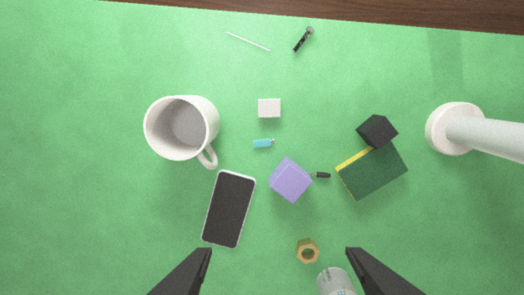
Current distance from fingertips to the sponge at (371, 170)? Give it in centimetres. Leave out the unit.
32.6
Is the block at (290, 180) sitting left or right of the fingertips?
right
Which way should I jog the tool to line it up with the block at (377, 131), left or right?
right
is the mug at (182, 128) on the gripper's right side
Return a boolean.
false
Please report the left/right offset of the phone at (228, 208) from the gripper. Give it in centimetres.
7.2 left
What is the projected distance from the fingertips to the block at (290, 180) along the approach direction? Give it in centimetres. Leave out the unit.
24.6
